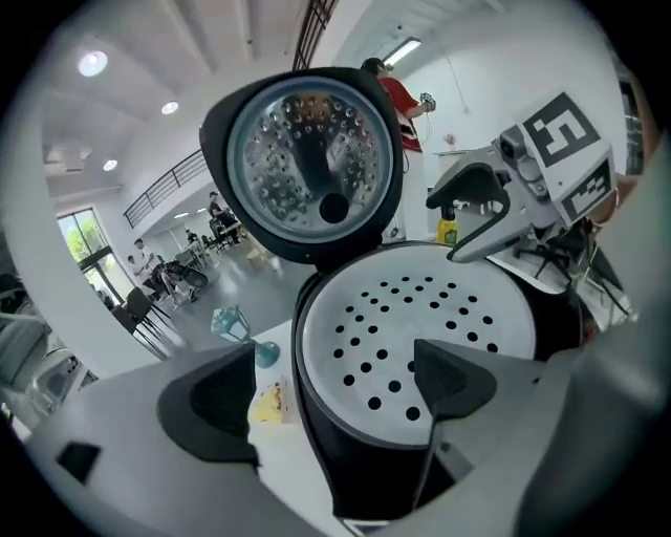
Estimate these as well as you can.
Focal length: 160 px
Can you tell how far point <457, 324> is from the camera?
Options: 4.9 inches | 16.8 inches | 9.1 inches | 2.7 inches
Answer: 4.9 inches
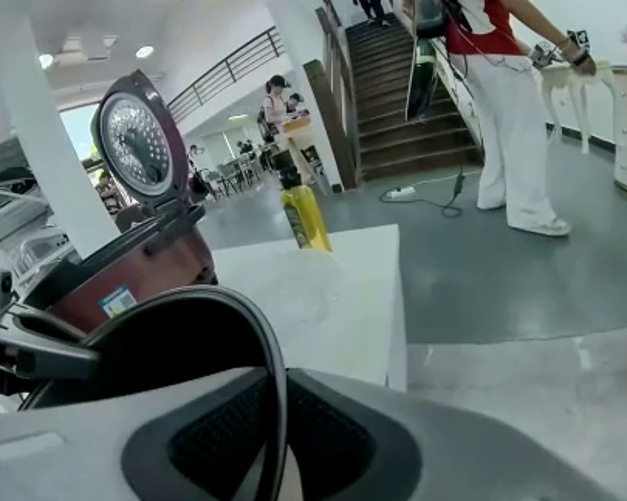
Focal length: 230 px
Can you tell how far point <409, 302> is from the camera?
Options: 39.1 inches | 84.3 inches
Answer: 39.1 inches
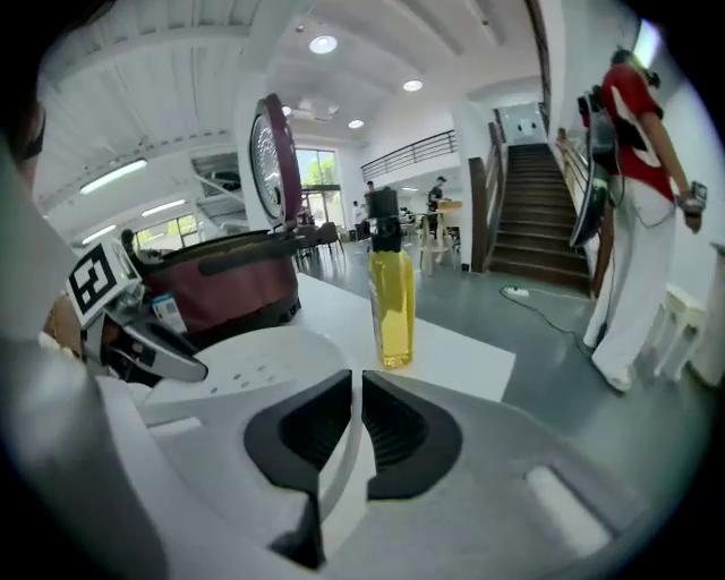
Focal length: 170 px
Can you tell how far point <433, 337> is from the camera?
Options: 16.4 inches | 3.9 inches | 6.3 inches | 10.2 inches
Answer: 10.2 inches
